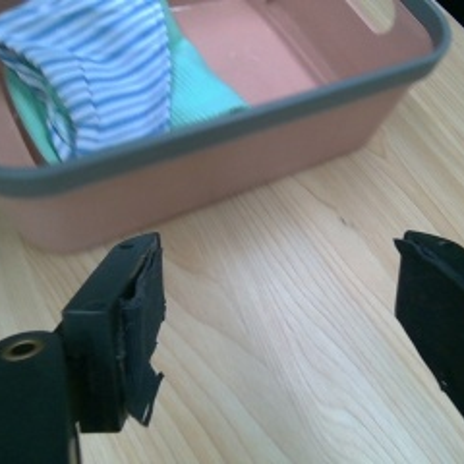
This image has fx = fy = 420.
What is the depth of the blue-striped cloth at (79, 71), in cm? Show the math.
Actual size ~ 8.4 cm
Edge pixels: (30, 86), (167, 45)
Apparent size = sqrt((167 - 30)**2 + (86 - 45)**2) = 143 px
Distance from the camera = focal length * actual size / apparent size = 420 * 8.4 / 143 = 24.7 cm
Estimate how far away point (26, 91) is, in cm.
25.2
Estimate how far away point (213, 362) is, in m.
0.220
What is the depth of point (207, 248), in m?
0.249
